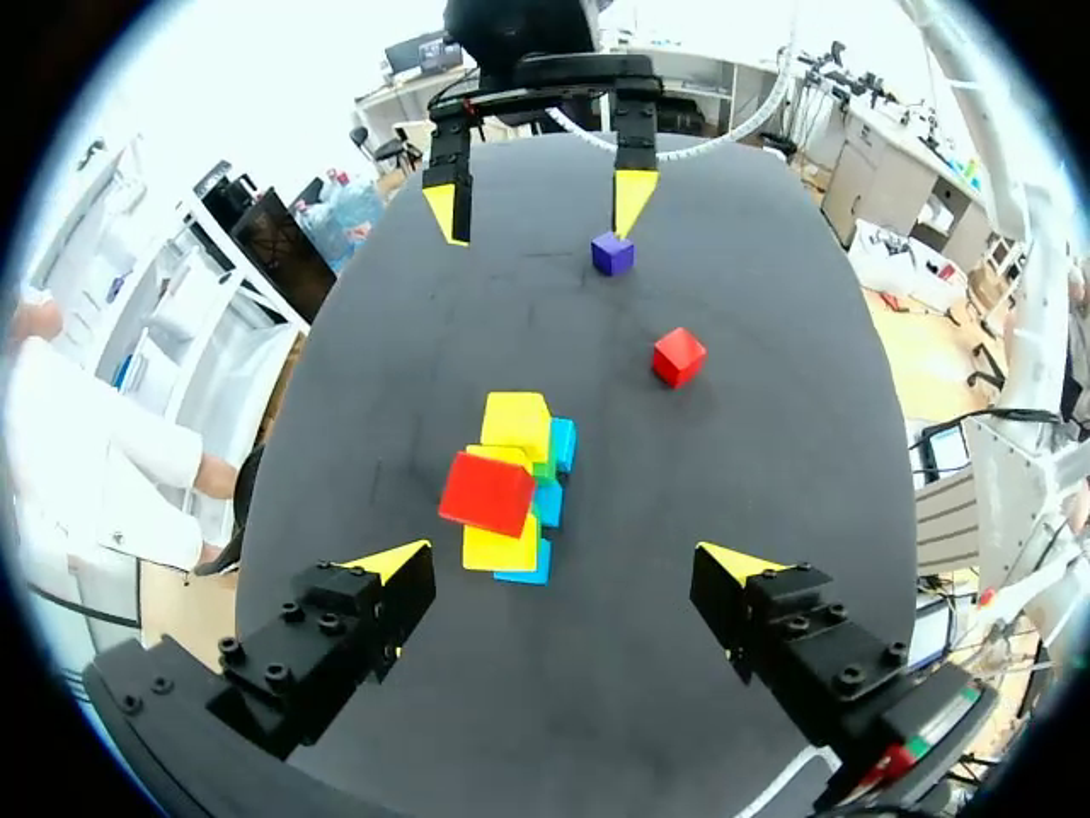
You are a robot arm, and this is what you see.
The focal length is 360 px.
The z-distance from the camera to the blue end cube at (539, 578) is 8 inches.
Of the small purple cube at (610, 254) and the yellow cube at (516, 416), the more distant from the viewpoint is the small purple cube.
